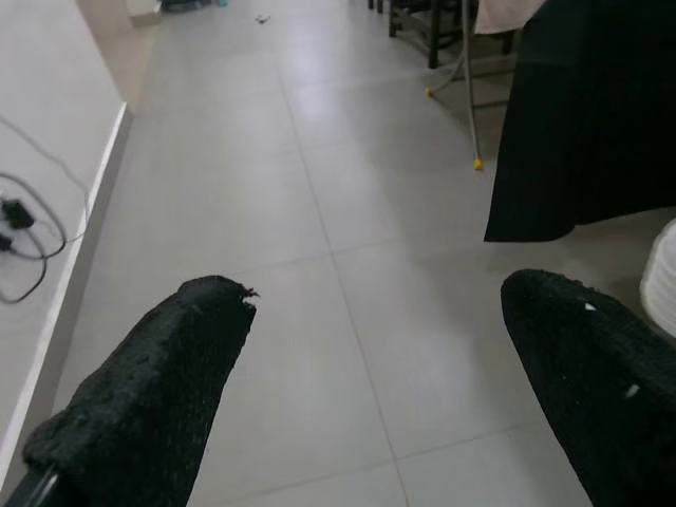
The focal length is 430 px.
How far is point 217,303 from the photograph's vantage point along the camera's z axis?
0.282ft

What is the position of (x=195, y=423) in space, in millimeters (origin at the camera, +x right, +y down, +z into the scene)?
(-24, 28, 72)

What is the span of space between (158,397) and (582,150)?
3.150 feet

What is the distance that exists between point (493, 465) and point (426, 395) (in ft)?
0.570

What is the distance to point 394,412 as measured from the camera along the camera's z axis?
87.3 cm

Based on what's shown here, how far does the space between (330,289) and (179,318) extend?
1.041m

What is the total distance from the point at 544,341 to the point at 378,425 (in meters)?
0.846

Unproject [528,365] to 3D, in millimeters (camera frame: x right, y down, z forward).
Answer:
(40, 24, 93)

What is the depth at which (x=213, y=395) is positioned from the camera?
0.265 ft

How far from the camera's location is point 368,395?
0.908 m

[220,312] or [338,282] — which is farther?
[338,282]

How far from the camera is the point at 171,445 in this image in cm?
6.4

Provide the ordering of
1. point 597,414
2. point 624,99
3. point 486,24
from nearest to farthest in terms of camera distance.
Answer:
point 597,414
point 624,99
point 486,24

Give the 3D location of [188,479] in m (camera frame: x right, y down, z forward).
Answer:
(-0.025, 0.037, 0.071)

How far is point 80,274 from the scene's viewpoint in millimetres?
1124

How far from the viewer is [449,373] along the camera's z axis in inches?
36.22

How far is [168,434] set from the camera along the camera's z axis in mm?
64

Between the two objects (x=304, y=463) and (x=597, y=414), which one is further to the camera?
(x=304, y=463)

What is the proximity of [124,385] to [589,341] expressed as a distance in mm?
72

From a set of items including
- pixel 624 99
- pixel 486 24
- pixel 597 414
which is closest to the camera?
pixel 597 414

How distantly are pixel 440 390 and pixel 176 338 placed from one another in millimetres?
899

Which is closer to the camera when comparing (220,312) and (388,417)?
(220,312)

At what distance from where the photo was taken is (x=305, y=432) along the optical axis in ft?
2.847
